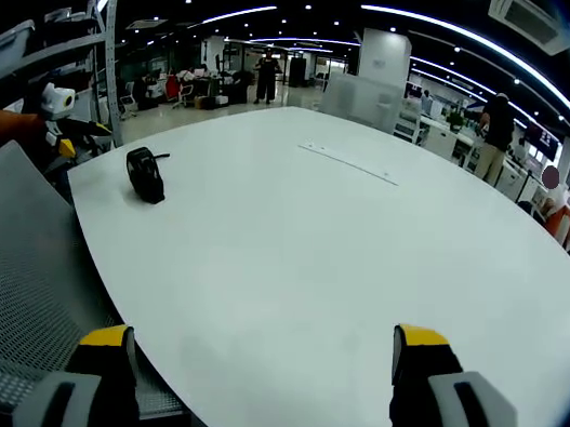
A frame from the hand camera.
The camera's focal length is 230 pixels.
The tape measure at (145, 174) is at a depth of 334 millimeters.
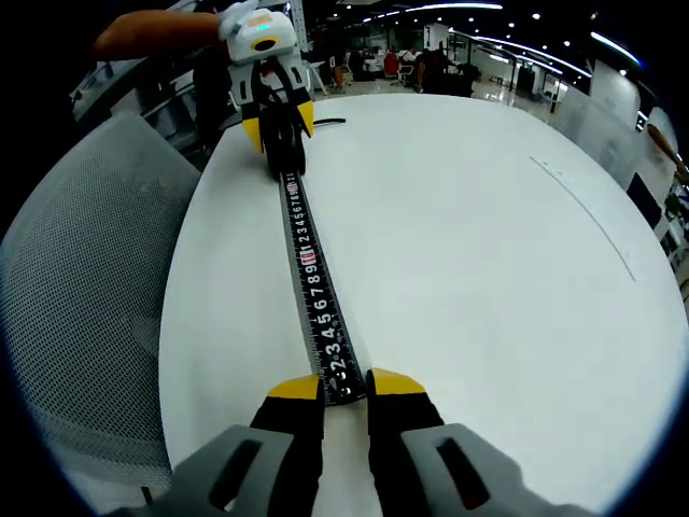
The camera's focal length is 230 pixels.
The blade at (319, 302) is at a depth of 142 millimeters.
